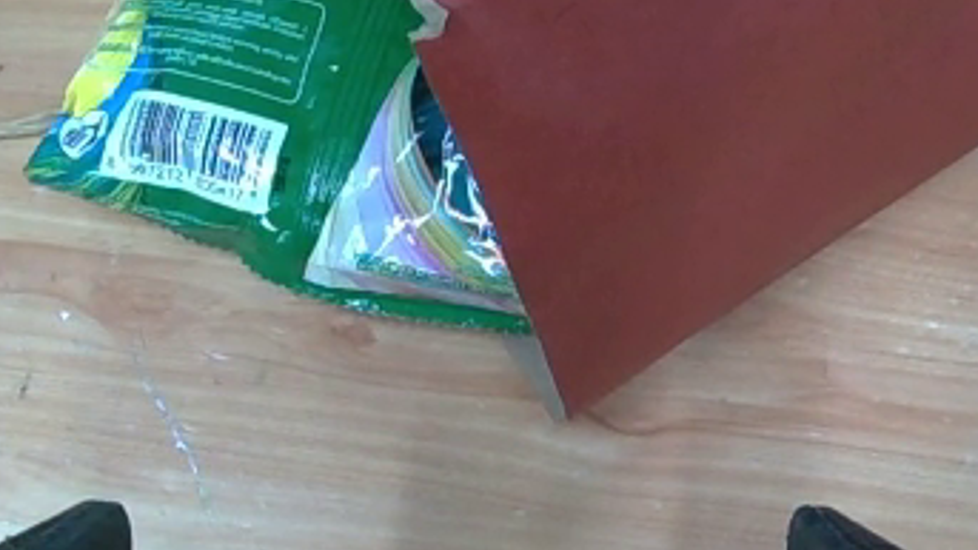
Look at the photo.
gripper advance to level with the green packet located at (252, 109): 0.097 metres.
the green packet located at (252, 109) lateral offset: Left by 0.041 metres.
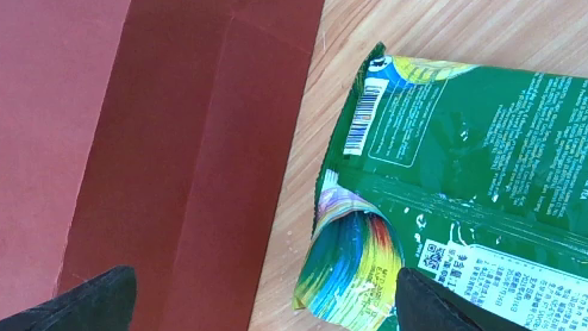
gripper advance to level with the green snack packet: 0.039 metres.
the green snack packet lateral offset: Right by 0.092 metres.
